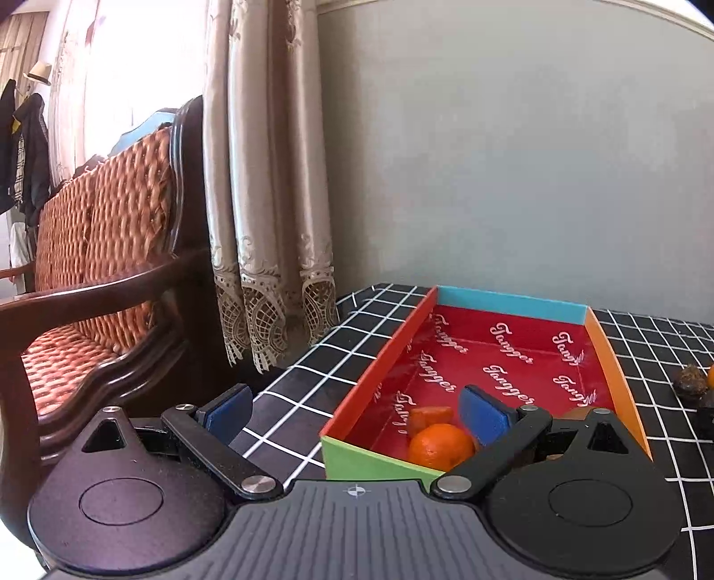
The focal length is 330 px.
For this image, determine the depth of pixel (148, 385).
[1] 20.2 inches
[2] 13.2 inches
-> 1
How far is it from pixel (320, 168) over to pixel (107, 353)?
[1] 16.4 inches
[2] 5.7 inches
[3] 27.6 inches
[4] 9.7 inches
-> 3
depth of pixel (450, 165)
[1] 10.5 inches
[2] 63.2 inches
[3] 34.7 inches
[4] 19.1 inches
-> 4
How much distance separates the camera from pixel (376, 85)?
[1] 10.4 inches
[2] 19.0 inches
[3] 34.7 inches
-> 2
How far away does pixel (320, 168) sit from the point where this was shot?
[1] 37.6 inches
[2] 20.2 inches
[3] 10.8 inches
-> 2
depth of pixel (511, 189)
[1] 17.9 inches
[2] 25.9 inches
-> 1
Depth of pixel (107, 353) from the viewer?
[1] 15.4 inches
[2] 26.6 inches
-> 2
